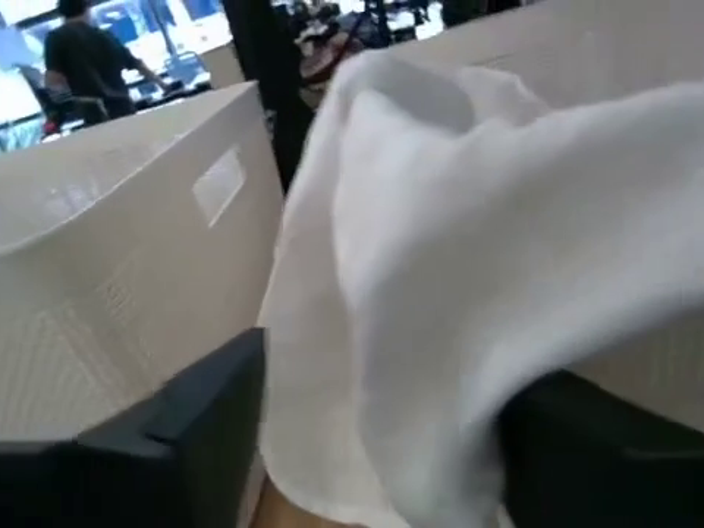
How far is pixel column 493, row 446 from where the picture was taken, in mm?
about 88 mm
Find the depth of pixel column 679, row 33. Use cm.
about 34.2 cm
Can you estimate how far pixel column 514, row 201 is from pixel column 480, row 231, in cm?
about 0.8 cm
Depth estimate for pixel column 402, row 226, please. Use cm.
about 9.2 cm
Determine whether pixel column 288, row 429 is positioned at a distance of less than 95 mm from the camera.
no
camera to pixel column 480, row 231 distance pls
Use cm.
about 8.8 cm
